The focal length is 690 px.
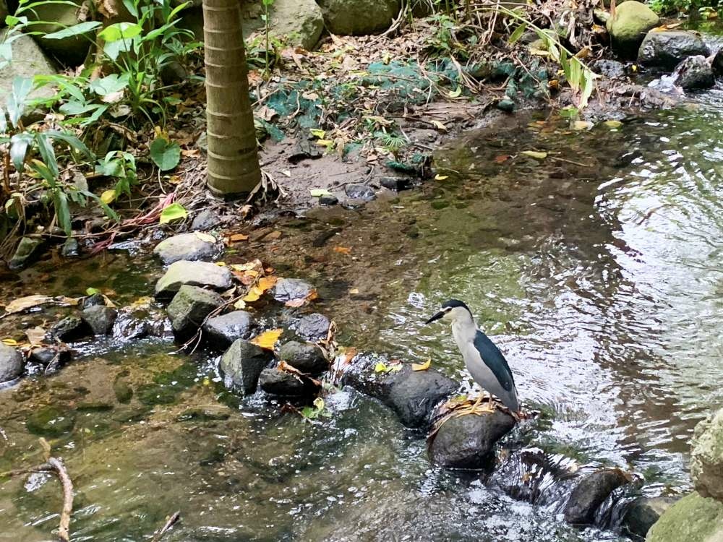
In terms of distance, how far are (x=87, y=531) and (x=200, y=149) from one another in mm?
4161

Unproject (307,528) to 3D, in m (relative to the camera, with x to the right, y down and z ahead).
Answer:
(-0.25, 1.17, 3.14)

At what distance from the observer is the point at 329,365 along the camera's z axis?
413 centimetres

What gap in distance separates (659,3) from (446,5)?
3.41 metres

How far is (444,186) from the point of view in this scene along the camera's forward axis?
641cm

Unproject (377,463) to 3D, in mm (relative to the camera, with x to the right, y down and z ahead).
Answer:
(79, 985, 3525)

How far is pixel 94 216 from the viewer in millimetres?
5902

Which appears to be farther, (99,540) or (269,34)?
(269,34)

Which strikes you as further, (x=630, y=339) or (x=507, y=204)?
(x=507, y=204)

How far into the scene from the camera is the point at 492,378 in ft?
11.2

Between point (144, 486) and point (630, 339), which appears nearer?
point (144, 486)

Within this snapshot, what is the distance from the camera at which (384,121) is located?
7.15m

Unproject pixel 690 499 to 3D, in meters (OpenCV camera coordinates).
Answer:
(1.09, 0.76, 2.28)

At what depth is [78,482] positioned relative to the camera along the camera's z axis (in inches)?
134

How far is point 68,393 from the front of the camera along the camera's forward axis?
13.3 feet

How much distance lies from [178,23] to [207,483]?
18.9 feet

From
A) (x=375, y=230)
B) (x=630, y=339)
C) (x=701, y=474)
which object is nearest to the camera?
(x=701, y=474)

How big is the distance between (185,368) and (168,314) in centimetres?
43

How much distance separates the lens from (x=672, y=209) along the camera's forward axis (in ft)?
18.2

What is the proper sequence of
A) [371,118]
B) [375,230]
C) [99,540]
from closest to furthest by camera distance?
[99,540]
[375,230]
[371,118]

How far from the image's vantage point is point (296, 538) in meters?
3.09

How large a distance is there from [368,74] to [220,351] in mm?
4498

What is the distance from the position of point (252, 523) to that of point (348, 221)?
125 inches
